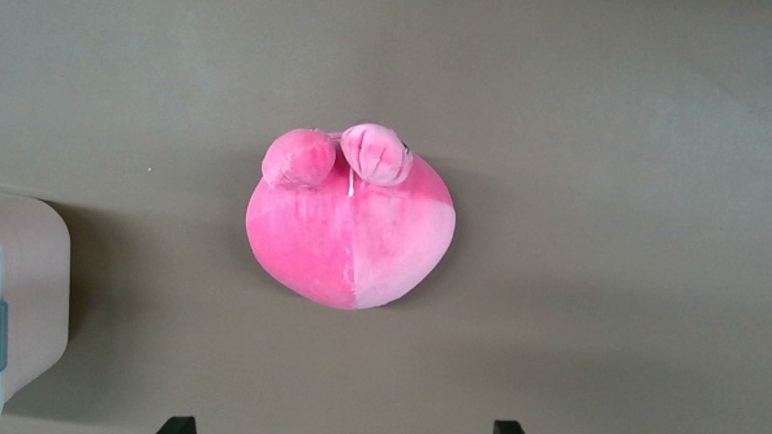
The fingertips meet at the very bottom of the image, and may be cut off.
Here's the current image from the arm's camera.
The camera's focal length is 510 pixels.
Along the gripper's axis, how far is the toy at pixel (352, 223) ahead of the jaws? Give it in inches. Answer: 9.5 inches
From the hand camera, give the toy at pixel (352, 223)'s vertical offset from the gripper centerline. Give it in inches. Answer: 2.1 inches up
